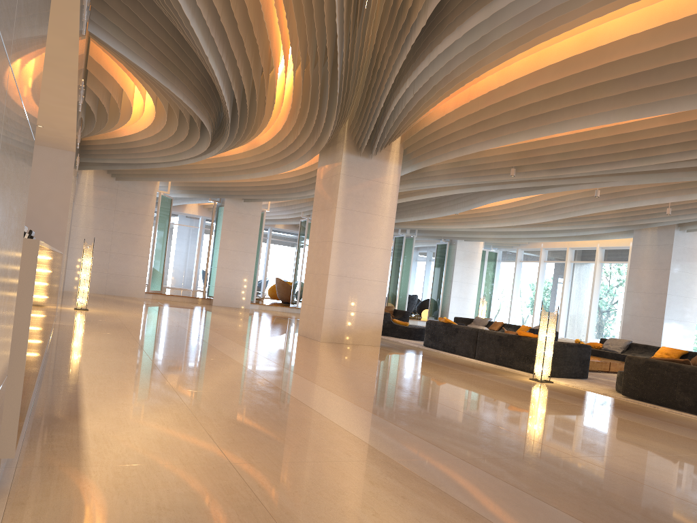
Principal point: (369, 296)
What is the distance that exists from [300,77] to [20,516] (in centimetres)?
957

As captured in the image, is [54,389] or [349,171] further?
[349,171]

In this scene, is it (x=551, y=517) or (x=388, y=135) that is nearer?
(x=551, y=517)

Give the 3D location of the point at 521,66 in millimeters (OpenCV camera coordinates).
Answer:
(1913, -2887, 7582)

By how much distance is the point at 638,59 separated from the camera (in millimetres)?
6628

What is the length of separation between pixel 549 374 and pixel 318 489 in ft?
21.8

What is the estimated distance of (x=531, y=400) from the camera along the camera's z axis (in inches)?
271

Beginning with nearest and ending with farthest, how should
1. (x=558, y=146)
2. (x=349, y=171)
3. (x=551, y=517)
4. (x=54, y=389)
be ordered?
(x=551, y=517), (x=54, y=389), (x=558, y=146), (x=349, y=171)

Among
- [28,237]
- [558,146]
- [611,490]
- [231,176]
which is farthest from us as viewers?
[231,176]

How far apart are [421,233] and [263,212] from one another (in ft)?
21.2

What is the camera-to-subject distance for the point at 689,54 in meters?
6.15

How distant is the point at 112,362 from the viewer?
6055 millimetres

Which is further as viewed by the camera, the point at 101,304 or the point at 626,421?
the point at 101,304

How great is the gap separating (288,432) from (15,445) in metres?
1.86

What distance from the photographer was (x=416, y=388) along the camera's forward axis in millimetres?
6776

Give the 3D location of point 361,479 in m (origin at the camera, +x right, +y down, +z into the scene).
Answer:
(-0.04, 0.98, 3.24)

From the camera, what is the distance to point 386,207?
1158 centimetres

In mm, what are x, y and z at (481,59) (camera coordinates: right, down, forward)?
(1259, -2657, 6777)

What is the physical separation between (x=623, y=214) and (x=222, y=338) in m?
10.7

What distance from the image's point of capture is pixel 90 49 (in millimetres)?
8692

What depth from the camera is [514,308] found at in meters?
24.3

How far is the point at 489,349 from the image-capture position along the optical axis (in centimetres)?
1081

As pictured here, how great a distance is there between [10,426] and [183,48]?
682 centimetres
